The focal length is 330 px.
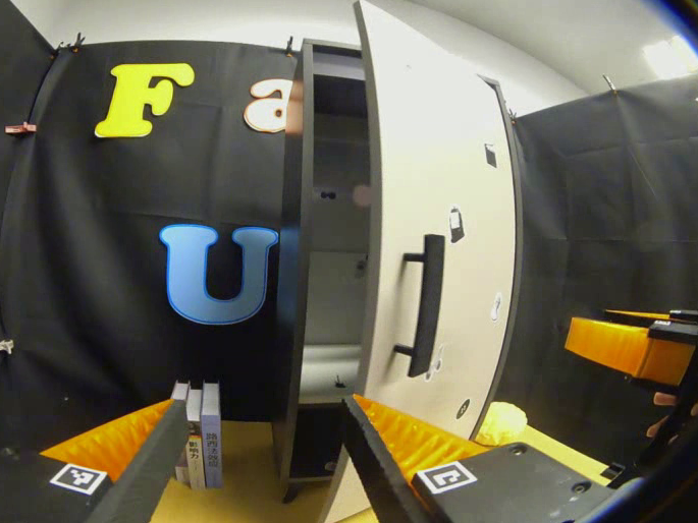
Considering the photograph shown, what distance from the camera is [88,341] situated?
2.161ft

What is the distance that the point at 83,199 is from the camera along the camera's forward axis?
63.5 cm

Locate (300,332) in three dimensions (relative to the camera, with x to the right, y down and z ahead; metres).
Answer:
(-0.062, 0.107, 0.420)

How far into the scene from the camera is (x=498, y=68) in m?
1.218

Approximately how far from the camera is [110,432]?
0.273 ft

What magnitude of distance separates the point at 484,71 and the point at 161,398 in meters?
1.931

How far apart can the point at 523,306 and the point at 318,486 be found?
113.4 centimetres

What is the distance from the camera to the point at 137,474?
2.58 inches

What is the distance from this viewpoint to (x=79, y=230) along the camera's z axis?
2.084 feet

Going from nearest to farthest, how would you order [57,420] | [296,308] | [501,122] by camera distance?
1. [296,308]
2. [501,122]
3. [57,420]

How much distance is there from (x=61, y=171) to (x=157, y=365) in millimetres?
683

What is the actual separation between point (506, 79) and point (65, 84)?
1867 mm

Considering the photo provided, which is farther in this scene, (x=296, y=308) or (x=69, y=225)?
(x=69, y=225)

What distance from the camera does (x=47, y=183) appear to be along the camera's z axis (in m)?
0.569

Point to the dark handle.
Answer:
(427,305)

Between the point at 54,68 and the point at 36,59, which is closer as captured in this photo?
the point at 36,59

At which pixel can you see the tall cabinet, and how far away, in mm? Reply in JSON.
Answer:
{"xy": [298, 265], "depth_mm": 424}

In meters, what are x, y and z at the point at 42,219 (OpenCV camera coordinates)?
(-0.804, -0.125, 0.574)

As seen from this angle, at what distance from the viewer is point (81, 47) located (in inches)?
22.12
